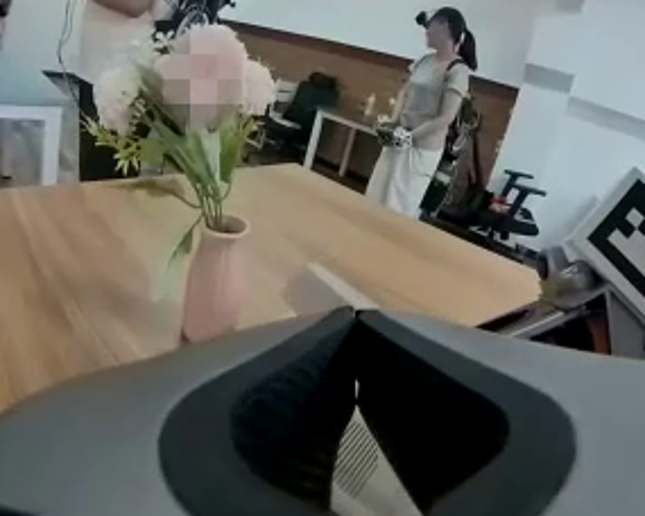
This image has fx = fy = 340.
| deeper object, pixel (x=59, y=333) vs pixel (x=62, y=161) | Pixel (x=62, y=161). |
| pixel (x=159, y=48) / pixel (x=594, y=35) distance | 325.5 cm. |
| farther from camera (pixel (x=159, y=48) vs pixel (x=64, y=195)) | Pixel (x=64, y=195). |
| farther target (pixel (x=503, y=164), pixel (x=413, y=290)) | Pixel (x=503, y=164). |
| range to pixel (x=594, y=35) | 186.4 cm. |
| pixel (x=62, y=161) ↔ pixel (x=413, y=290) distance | 262.2 cm. |
